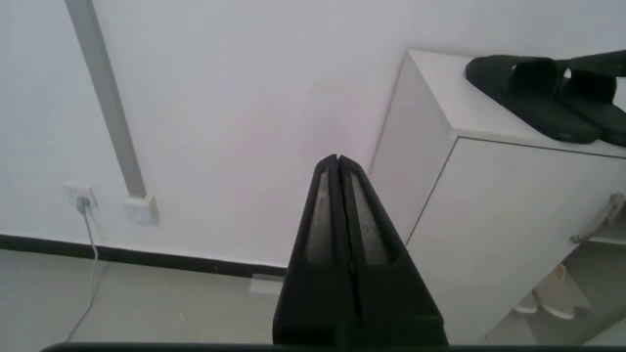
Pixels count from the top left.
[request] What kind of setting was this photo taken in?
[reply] It was taken indoors, in a room with a plain white wall and a pale floor.
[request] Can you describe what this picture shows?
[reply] A black gripper points into a room where black slippers rest on top of a white cabinet, pale shoes sit lower down, and a cable is plugged into a socket on the white wall.
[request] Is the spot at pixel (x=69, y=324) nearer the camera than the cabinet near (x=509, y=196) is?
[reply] no
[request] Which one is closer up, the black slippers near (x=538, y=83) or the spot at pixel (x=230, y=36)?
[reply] the black slippers near (x=538, y=83)
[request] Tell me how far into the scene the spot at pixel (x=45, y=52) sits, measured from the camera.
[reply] approximately 49.1 centimeters
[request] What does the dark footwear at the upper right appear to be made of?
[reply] It seems to be made of a soft rubber or foam-like material.
